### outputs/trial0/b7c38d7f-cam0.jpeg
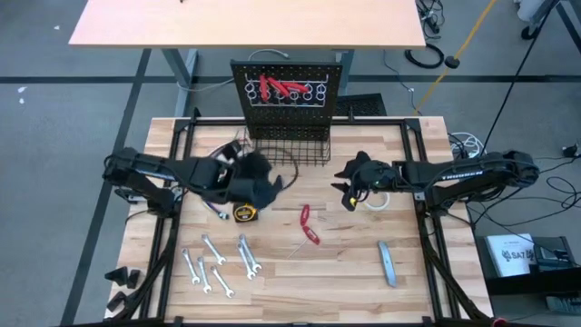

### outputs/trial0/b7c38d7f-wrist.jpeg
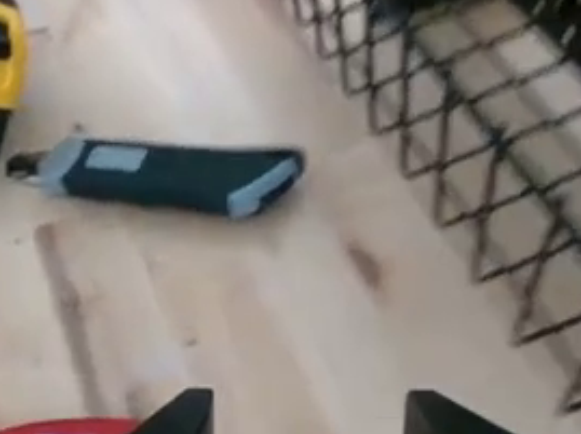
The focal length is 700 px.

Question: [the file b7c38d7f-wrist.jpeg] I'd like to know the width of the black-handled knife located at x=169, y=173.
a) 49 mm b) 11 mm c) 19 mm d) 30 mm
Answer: d) 30 mm

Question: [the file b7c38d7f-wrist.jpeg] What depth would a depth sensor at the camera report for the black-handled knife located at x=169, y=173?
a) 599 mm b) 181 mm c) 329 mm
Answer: c) 329 mm

